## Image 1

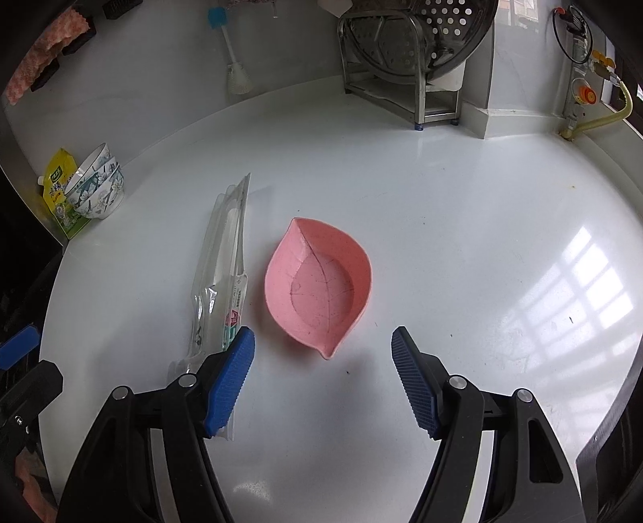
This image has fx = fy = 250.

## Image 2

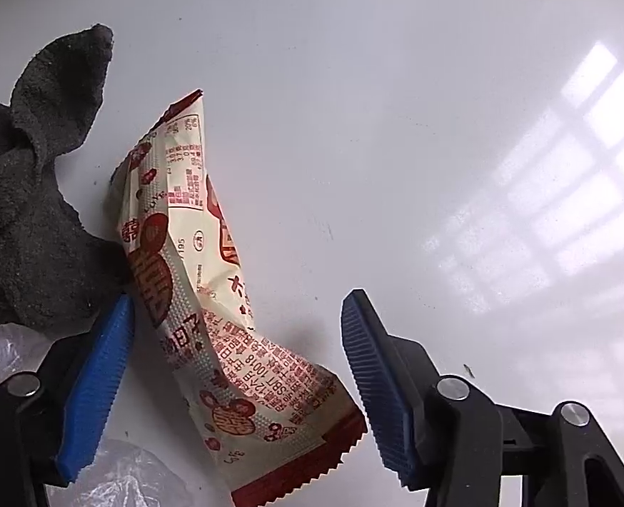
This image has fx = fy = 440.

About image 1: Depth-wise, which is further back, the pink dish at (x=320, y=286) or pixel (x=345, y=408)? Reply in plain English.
Farther: the pink dish at (x=320, y=286)
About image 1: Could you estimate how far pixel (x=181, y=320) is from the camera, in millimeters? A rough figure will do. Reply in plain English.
167 mm or so.
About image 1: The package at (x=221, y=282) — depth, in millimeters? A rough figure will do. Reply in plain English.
The depth is 176 mm.
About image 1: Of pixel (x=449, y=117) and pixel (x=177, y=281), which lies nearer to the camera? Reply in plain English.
Closer: pixel (x=177, y=281)
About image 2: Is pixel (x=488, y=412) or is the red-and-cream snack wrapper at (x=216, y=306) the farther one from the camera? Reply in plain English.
Probably the red-and-cream snack wrapper at (x=216, y=306).
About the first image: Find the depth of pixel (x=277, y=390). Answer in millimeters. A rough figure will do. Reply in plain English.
Depth: 132 mm.
